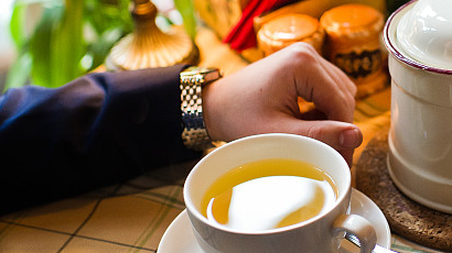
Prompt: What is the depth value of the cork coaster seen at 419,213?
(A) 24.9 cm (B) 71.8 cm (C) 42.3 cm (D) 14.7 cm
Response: (B)

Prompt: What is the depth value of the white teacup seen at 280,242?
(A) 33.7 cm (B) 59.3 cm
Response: (B)

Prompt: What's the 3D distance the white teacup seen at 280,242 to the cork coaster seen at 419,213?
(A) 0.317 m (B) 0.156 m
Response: (B)

